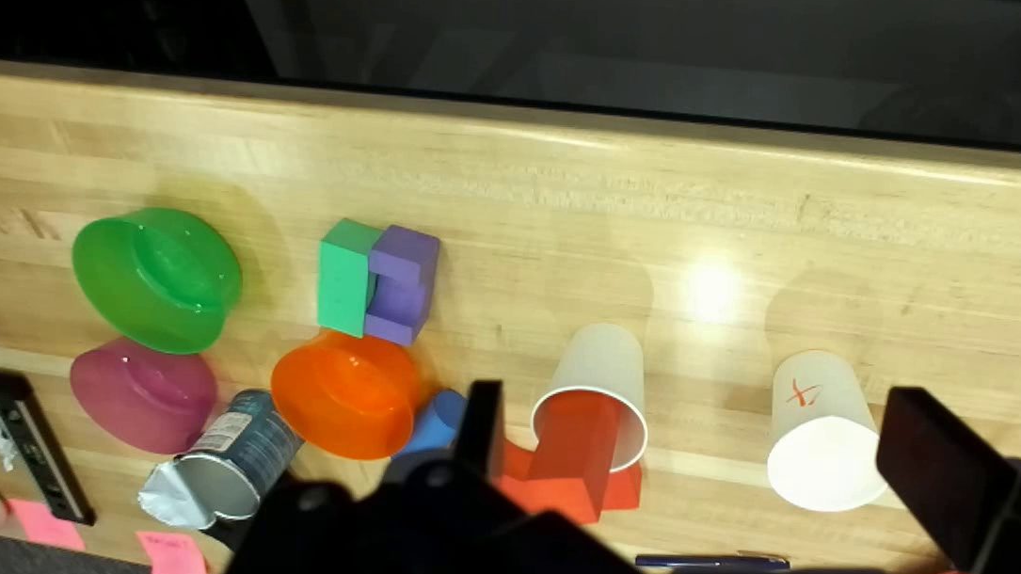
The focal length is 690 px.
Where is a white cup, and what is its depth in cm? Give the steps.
Pixel: (824, 476)
Opposite edges: (804, 352), (832, 511)
Span in the image = √((832 − 804)² + (511 − 352)²) = 161 px
True span ≈ 10.9 cm
Distance from the camera = focal length × true span / span in the image = 690 × 10.9 / 161 = 46.7 cm
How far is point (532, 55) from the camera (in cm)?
143.6
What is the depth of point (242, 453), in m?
0.572
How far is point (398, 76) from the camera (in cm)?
151.6
